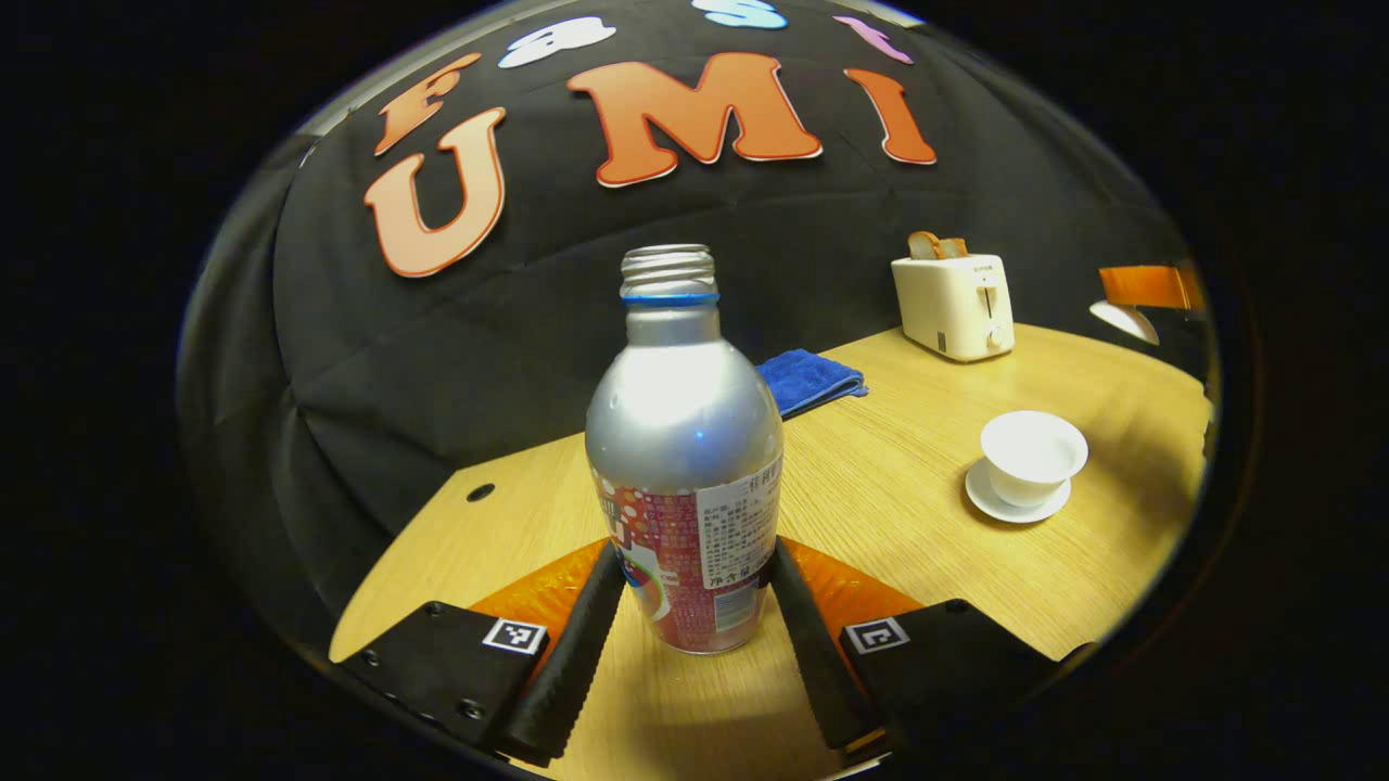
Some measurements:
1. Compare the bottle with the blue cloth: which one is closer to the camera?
the bottle
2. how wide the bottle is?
Something like 5.3 cm.
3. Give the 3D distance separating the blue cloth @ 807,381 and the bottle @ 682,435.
~38.7 cm
